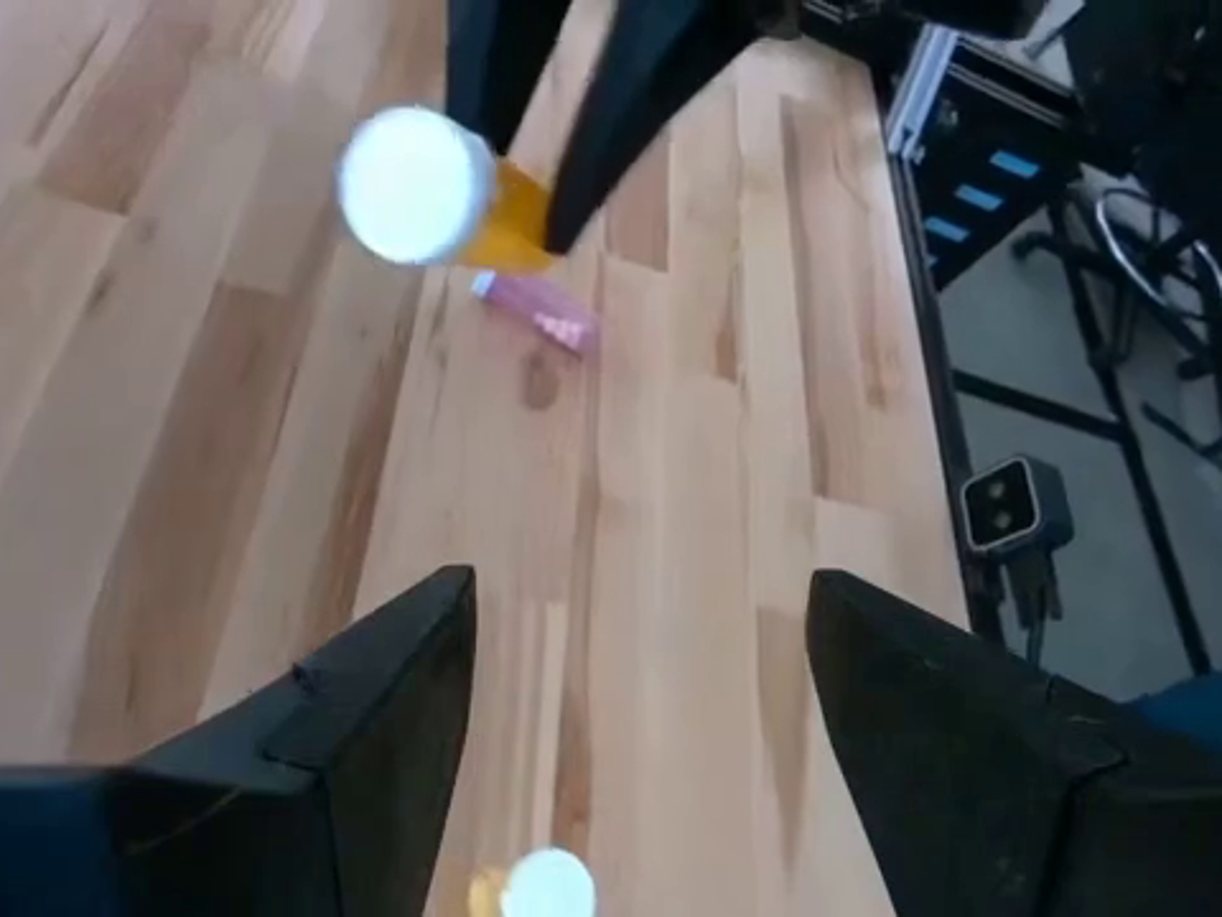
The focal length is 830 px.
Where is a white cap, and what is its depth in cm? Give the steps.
Position in the image: (416, 164)
Endpoints: (380, 252), (447, 118)
Size in the image = sqrt((447 - 380)^2 + (252 - 118)^2) = 150 px
True size ≈ 2.6 cm
Depth = focal length * true size / size in the image = 830 * 2.6 / 150 = 14.4 cm
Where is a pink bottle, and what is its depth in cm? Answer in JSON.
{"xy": [523, 294], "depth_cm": 42.0}
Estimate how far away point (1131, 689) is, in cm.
167.2
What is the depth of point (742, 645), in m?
0.379
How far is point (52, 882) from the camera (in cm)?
3.5
